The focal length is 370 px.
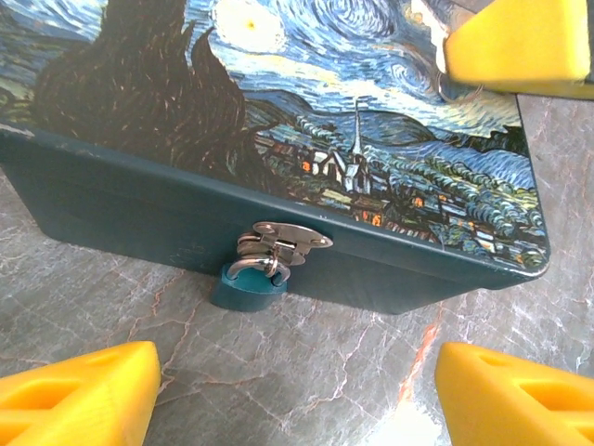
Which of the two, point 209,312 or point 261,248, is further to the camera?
point 209,312

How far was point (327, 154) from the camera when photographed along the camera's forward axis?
4.01 inches

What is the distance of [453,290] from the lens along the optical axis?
129 millimetres

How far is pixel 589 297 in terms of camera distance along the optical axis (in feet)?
0.75

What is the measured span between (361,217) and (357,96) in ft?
0.14

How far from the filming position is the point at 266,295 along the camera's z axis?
13.2cm

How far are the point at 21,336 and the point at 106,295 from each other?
2.8cm

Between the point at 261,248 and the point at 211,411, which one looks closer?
the point at 261,248

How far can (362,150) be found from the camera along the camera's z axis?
0.11 metres

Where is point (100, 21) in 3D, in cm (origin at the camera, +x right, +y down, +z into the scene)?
(-4.9, -5.2, 9.3)

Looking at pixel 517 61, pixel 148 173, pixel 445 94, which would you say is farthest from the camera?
pixel 445 94

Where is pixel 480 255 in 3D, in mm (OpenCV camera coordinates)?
(55, 9, 106)

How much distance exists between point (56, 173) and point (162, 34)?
46 mm

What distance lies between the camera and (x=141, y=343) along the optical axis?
8.7cm

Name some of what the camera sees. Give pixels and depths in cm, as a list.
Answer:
- painted night-sky lid (306, 83): 11.0 cm
- single silver latch (284, 241): 10.4 cm

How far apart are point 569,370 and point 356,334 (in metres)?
0.13

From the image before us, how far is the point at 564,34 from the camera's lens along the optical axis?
0.10 metres

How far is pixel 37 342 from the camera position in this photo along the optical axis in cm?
12.4
